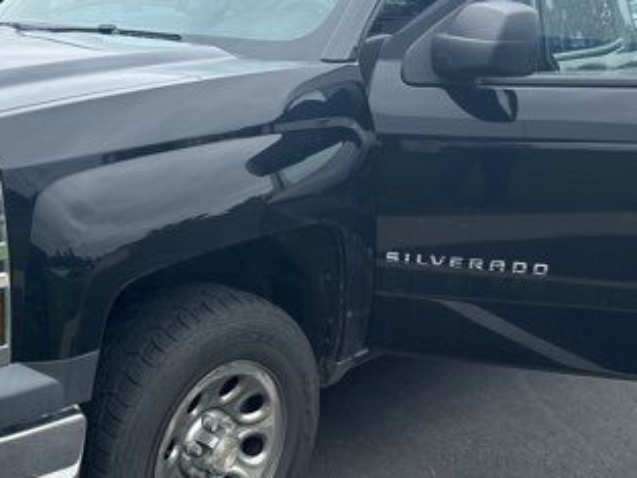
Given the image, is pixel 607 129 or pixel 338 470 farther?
pixel 338 470

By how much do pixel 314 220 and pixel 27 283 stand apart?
923 mm

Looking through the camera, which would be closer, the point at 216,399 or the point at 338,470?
the point at 216,399

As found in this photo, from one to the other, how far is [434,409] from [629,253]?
1.45 metres

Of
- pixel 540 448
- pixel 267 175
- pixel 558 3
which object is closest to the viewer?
pixel 267 175

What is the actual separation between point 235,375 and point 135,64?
879 mm

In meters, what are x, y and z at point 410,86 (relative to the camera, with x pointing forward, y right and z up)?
(2.92, 0.25, 0.43)

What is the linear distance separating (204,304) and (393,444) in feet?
4.91

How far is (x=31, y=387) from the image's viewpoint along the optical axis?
2.05 metres

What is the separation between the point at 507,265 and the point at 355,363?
1.86ft

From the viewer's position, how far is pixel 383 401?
416 cm

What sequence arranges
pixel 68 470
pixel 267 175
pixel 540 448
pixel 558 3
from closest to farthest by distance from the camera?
pixel 68 470
pixel 267 175
pixel 558 3
pixel 540 448

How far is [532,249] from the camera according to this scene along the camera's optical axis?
293 centimetres

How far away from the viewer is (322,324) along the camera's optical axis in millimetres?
3025

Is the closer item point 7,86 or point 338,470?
point 7,86

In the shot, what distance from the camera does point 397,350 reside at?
313 centimetres

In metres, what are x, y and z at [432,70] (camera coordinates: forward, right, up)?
(2.89, 0.31, 0.47)

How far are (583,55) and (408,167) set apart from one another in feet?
2.05

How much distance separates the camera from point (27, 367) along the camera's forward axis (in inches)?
81.2

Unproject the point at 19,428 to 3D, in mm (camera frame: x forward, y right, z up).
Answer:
(2043, -631, -400)

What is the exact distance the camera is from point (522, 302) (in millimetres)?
2979

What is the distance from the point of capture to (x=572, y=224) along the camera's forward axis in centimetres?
289

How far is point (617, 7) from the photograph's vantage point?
3.19m
